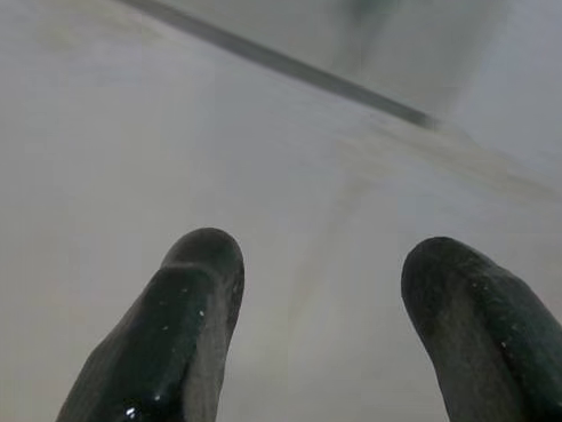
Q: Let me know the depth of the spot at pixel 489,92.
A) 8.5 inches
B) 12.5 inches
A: B) 12.5 inches
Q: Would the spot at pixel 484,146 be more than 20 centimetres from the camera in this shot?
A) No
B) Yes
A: B) Yes
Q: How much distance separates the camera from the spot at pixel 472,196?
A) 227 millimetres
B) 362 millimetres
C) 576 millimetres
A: B) 362 millimetres
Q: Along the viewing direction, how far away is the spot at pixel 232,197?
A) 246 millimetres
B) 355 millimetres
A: B) 355 millimetres
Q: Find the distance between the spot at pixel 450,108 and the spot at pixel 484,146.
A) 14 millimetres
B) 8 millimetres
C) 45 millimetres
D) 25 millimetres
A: C) 45 millimetres
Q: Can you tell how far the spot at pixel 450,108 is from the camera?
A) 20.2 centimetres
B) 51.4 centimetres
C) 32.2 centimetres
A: C) 32.2 centimetres
